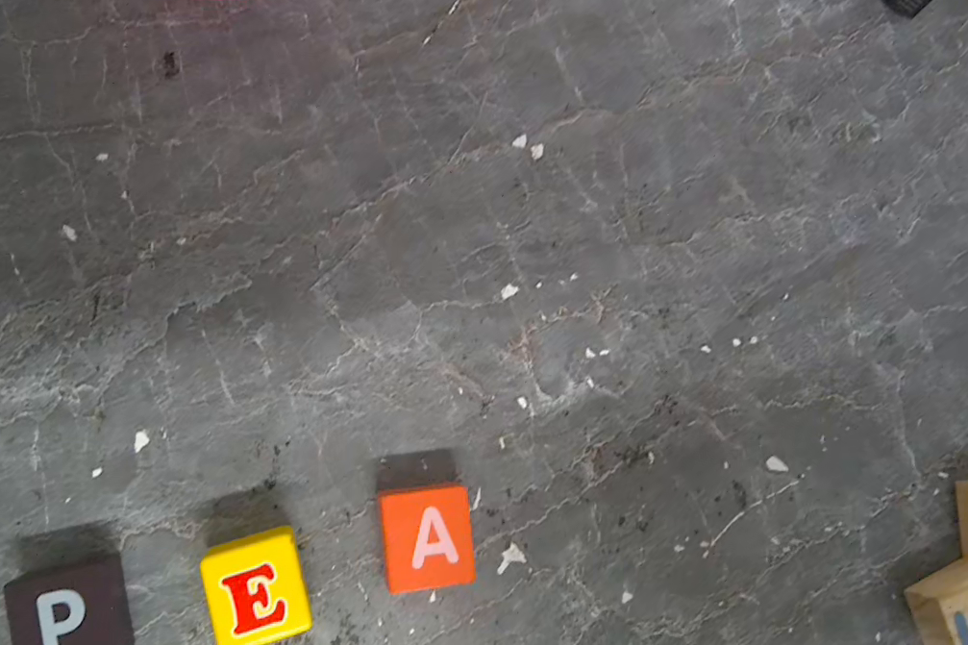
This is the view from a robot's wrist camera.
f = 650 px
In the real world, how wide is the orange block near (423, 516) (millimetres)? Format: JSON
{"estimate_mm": 29}
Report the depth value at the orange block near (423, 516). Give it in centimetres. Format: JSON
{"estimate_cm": 21.2}
